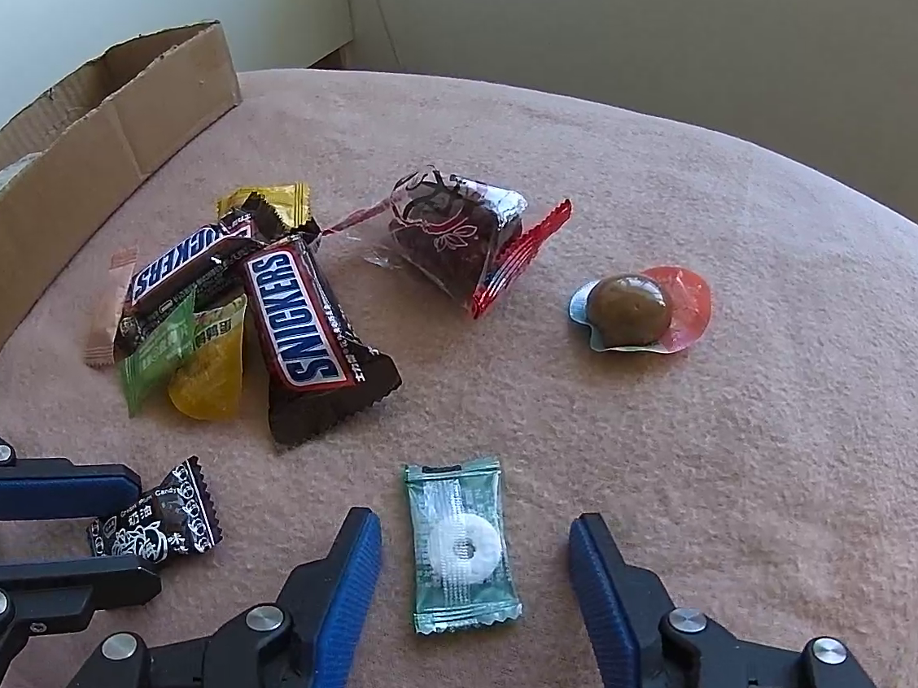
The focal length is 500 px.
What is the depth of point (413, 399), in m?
0.149
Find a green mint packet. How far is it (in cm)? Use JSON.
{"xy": [464, 571], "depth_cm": 11.7}
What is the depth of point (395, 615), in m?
0.115
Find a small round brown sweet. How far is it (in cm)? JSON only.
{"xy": [627, 306], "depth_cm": 14.8}
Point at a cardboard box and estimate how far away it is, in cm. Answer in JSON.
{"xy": [124, 112], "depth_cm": 18.8}
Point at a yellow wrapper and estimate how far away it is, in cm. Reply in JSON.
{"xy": [206, 384], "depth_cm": 14.0}
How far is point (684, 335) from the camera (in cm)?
14.8
